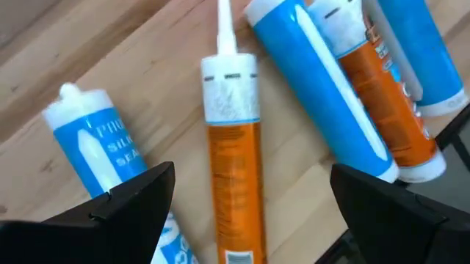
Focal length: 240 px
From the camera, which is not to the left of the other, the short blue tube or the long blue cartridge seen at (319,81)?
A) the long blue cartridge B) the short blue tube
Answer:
A) the long blue cartridge
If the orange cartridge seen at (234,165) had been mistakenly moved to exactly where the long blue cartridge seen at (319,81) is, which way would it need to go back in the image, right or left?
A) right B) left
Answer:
B) left
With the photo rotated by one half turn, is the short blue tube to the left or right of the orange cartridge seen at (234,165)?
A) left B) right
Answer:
B) right
